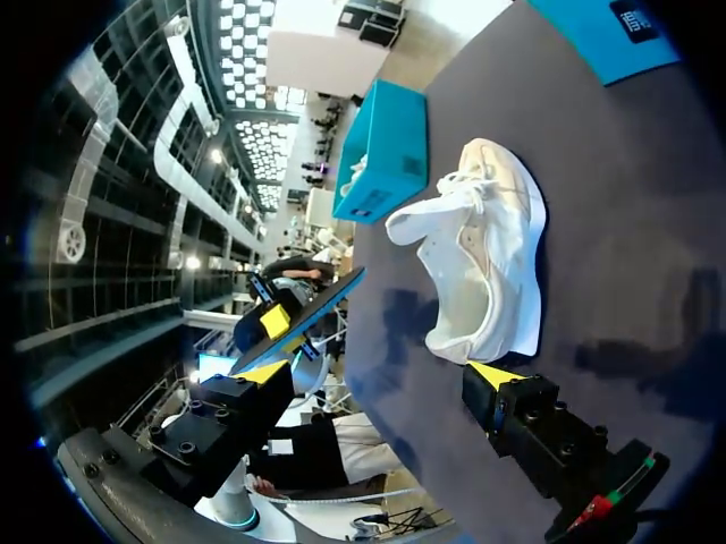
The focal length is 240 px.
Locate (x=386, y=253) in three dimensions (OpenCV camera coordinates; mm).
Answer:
(20, -71, 666)

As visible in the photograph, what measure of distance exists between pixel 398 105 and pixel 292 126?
7.769 metres

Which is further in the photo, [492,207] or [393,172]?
[393,172]

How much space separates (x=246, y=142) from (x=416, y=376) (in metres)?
8.635

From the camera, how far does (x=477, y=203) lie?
0.210m

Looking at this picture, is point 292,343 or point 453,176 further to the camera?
point 453,176

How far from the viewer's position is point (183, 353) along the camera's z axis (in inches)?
190.14

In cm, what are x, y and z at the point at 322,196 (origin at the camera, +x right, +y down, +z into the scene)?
(-62.6, -91.4, 249.6)

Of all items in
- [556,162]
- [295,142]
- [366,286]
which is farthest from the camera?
[295,142]

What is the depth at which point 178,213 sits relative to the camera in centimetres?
446.6

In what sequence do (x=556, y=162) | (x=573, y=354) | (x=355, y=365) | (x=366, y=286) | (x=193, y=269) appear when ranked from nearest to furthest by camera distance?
1. (x=573, y=354)
2. (x=556, y=162)
3. (x=366, y=286)
4. (x=355, y=365)
5. (x=193, y=269)

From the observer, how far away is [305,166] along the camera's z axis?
6.466 metres

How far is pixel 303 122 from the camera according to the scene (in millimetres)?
5984

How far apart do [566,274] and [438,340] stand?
6.15 inches

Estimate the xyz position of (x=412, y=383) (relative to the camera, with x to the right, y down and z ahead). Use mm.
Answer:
(70, 221, 465)

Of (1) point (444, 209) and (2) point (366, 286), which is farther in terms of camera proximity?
(2) point (366, 286)

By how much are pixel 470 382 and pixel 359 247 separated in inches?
33.78

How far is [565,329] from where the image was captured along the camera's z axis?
0.188 metres

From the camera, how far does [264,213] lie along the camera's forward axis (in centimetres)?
729.9

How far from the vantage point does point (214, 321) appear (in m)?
5.599

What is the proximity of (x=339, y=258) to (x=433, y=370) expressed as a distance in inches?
86.35

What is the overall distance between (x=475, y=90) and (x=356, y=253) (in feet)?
2.464

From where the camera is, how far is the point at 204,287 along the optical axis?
6083 millimetres
